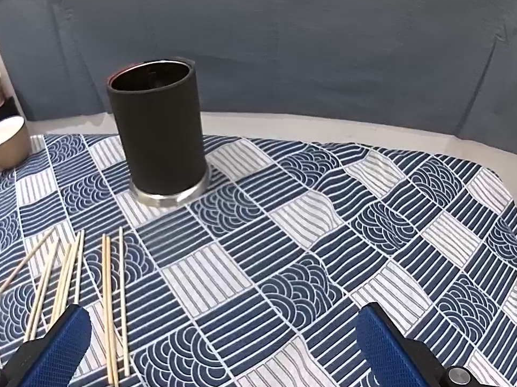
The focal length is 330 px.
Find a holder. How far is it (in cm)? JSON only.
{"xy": [161, 135], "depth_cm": 36.2}
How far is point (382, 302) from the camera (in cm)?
30.9
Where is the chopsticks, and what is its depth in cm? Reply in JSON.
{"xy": [108, 303], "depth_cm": 33.0}
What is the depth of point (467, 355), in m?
0.248
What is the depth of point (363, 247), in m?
0.360
